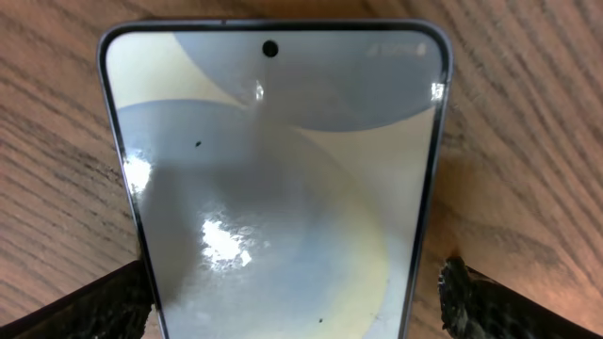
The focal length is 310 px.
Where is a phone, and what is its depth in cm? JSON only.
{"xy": [277, 114], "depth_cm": 7.2}
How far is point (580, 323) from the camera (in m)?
0.104
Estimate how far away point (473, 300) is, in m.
0.081
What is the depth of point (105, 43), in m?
0.068
